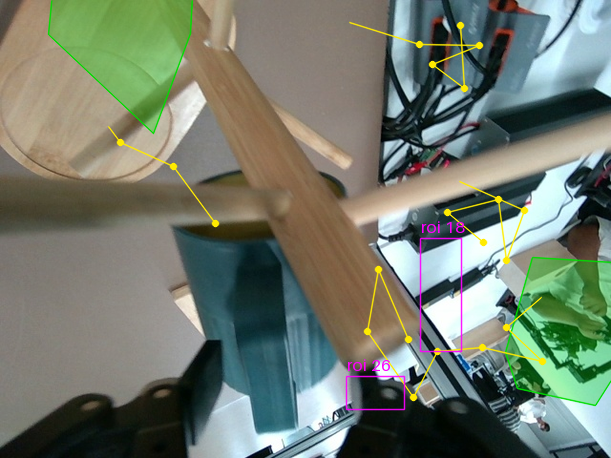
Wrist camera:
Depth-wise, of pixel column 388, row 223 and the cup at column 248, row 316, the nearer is the cup at column 248, row 316.
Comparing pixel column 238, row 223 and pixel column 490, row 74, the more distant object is pixel column 490, row 74.
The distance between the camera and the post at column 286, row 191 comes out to twelve centimetres.
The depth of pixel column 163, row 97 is nineteen centimetres.
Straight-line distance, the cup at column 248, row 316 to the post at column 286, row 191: five centimetres.
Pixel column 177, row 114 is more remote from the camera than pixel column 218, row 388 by seventeen centimetres.
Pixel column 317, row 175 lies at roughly thirteen centimetres from the camera.
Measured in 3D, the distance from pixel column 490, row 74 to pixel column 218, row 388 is forty-two centimetres.
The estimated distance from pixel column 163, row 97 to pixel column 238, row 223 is nine centimetres.
